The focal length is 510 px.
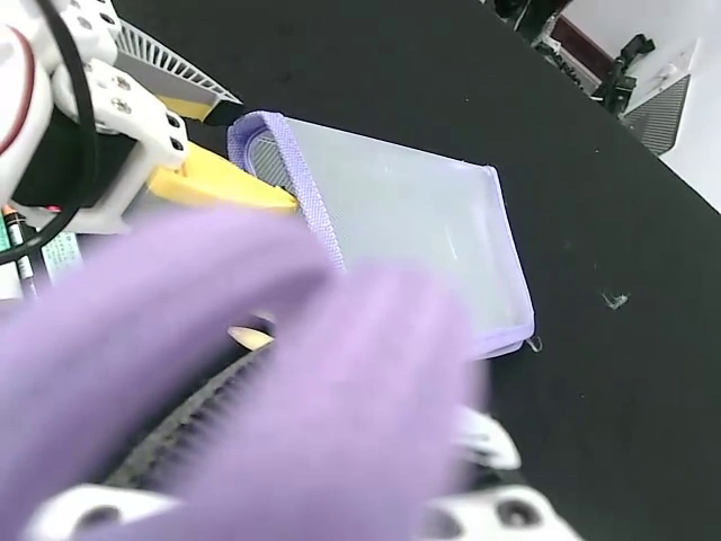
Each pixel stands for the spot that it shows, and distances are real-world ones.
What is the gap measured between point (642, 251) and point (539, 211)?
0.099m

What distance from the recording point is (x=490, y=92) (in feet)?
1.328

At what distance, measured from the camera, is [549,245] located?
1.234ft

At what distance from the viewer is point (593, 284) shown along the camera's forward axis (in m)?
0.379

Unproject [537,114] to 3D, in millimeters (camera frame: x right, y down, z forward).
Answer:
(149, -123, 416)

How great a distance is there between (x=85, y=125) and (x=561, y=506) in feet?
1.064

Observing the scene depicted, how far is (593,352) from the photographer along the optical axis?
35.9cm

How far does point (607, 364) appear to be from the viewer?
0.360 m

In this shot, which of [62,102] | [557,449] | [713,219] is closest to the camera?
[62,102]

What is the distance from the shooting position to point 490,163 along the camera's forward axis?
1.250 ft

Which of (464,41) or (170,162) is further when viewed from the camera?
(464,41)

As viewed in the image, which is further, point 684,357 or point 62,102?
point 684,357

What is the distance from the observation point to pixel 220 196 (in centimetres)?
16.9

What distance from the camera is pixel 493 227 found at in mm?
356

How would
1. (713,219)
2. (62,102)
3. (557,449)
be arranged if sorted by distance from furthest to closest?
1. (713,219)
2. (557,449)
3. (62,102)

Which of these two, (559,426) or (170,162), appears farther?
(559,426)

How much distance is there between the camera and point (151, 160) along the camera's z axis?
140 mm

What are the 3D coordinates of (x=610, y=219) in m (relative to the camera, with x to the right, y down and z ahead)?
(0.203, -0.037, 0.406)

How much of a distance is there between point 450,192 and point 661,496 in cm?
24.8

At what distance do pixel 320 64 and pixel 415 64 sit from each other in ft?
0.252

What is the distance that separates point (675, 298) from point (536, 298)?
0.440ft

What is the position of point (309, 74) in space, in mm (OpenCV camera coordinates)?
(-30, -131, 350)

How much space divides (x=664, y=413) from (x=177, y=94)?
0.374 m
